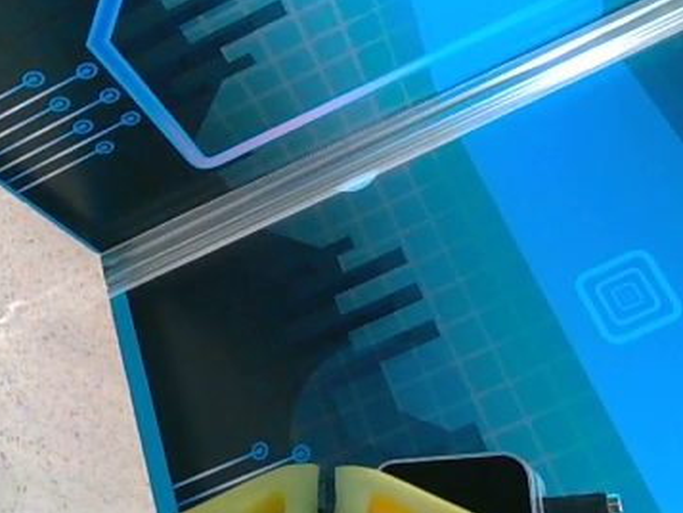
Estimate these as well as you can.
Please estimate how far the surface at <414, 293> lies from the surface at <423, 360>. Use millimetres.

71 millimetres

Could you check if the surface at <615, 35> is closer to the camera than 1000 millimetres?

yes

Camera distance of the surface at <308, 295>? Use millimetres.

795 millimetres

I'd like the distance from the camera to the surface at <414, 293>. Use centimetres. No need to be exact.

77 centimetres

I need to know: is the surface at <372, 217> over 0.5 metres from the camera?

yes

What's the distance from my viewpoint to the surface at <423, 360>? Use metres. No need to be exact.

0.74 metres

